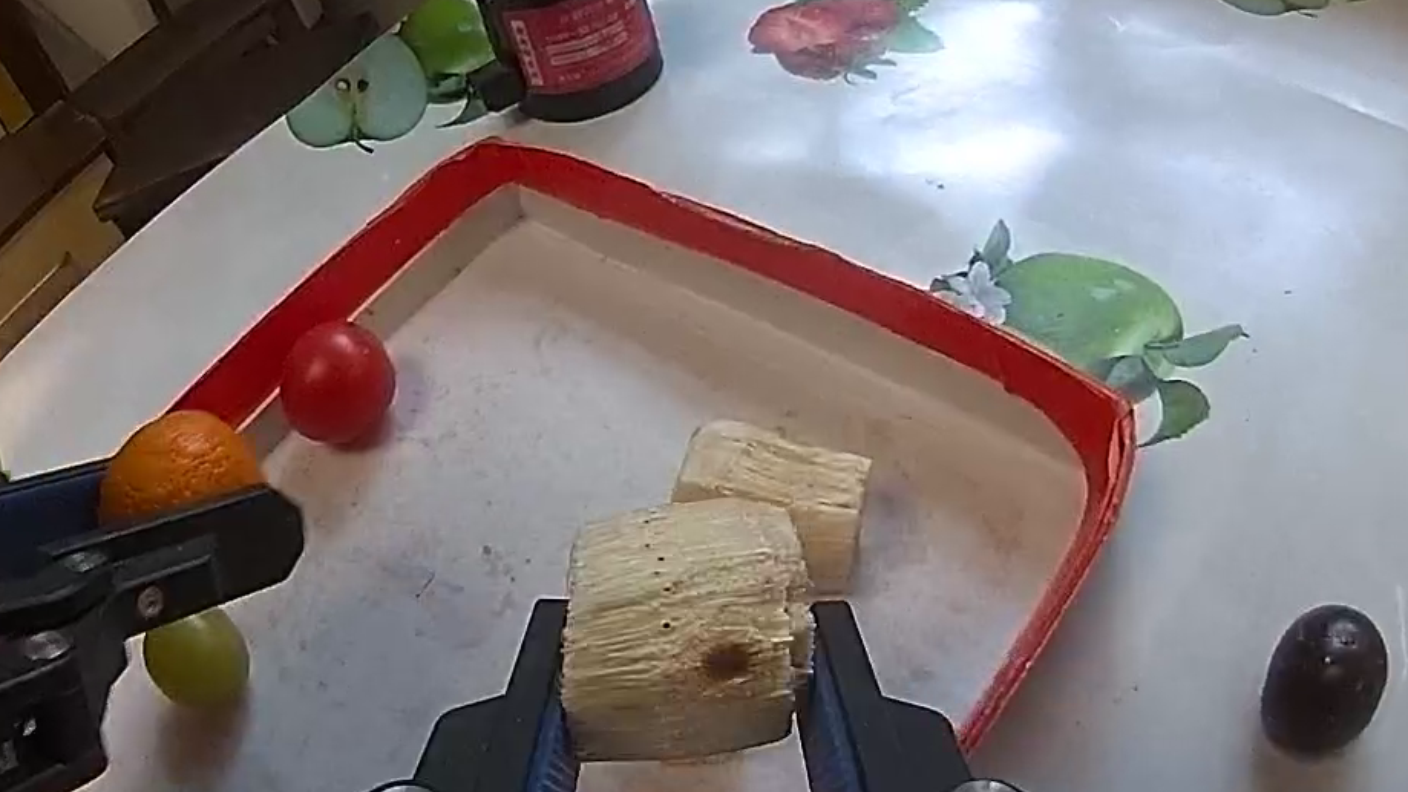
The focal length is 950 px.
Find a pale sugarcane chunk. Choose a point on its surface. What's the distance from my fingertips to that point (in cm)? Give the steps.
Where the fingertips would meet: pixel (693, 645), depth: about 12.9 cm
Pale sugarcane chunk: pixel (690, 627), depth: about 10.8 cm
Forward = object depth - fingertip depth = 10.8 - 12.9 = -2.1 cm
Right of the fingertips: about -0.1 cm
Down from the fingertips: about -0.8 cm
Straight-line distance = sqrt(forward^2 + right^2 + down^2) = sqrt((-2.1)^2 + (-0.1)^2 + (-0.8)^2) = 2.2 cm
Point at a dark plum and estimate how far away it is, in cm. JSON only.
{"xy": [1329, 668], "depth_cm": 13.6}
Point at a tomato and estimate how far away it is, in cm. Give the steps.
Position in the image: (340, 377)
Opposite edges: (323, 442), (353, 323)
Size in pixels = sqrt((353 - 323)^2 + (442 - 323)^2) = 123 px
True size: about 3.2 cm
Distance = focal length * true size / size in pixels = 950 * 3.2 / 123 = 24.7 cm
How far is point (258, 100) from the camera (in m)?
1.10
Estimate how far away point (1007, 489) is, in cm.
19.8
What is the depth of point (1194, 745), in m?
0.15
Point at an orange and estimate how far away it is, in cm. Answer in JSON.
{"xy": [187, 454], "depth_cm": 15.8}
